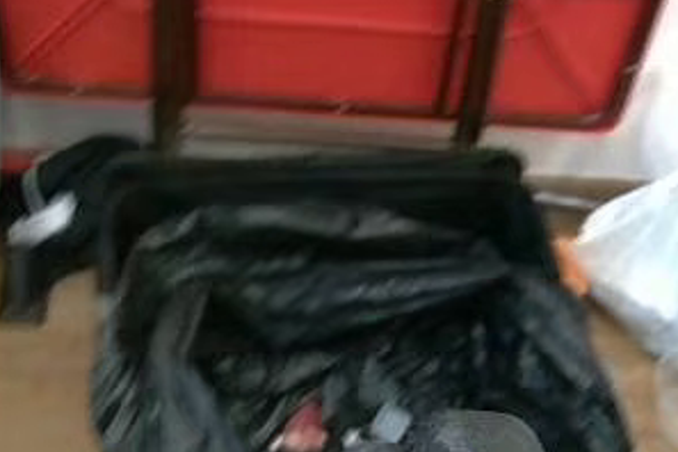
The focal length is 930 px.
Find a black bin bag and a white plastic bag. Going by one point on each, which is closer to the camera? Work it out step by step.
Black bin bag: at (336, 291), depth ≈ 96.2 cm
White plastic bag: at (670, 252), depth ≈ 122.6 cm
Comparison: 96.2 < 122.6
Closer to the camera: black bin bag
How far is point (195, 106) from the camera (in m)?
1.217
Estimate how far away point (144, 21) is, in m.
1.134
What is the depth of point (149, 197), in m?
0.942
